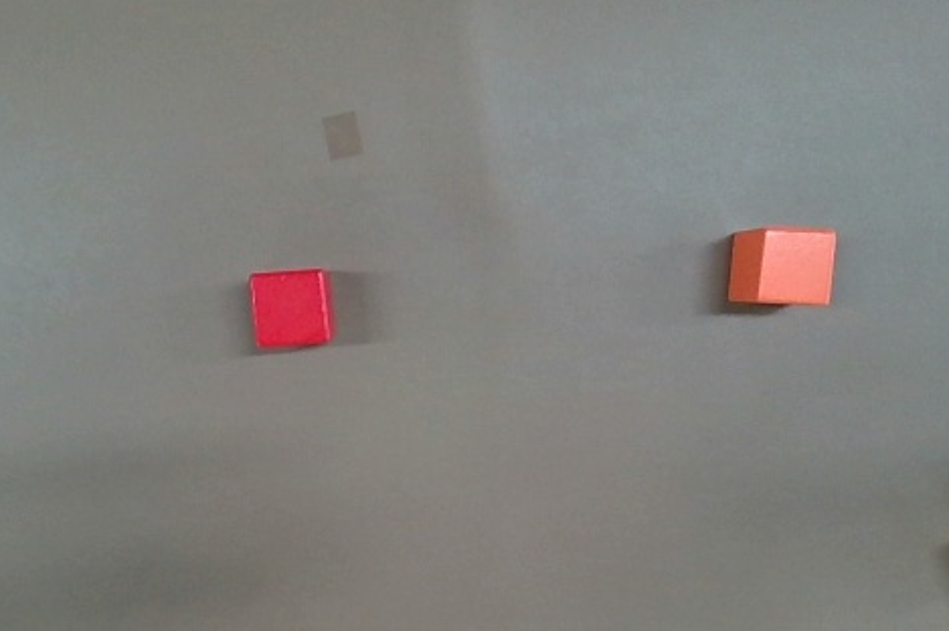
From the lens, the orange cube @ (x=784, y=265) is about 51.0 centimeters away.
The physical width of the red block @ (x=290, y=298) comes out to 5.1 centimeters.
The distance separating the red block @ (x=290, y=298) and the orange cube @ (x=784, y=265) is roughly 32.3 centimeters.
